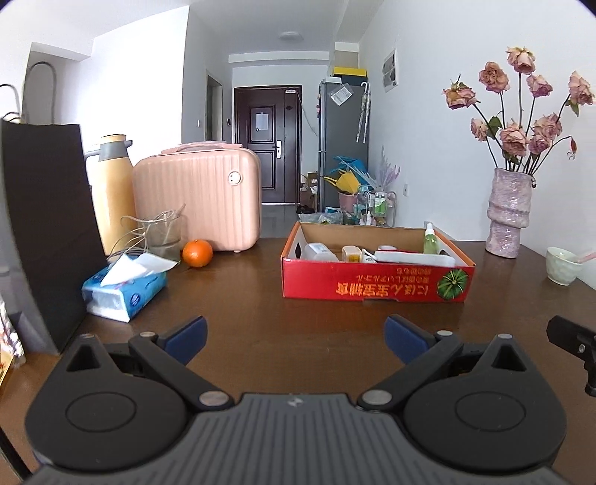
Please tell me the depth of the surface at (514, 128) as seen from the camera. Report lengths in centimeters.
approximately 41.1cm
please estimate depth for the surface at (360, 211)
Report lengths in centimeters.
approximately 240.7cm
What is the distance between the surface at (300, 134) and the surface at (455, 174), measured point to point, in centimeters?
approximately 374.5cm
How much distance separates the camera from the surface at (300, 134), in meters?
approximately 4.542m
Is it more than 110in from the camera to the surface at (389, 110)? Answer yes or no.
no
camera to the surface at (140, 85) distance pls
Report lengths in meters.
approximately 2.235m
